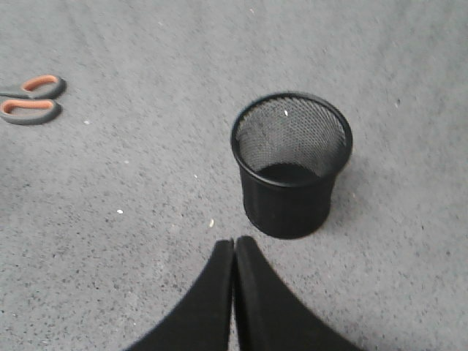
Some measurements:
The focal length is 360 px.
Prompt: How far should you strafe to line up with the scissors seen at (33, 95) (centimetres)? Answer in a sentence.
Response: The side offset from the fingertips to the scissors seen at (33, 95) works out to 24.7 centimetres to the left.

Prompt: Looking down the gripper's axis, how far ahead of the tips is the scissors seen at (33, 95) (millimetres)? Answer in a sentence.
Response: The remaining forward travel before the fingers are even with the scissors seen at (33, 95) is 354 millimetres.

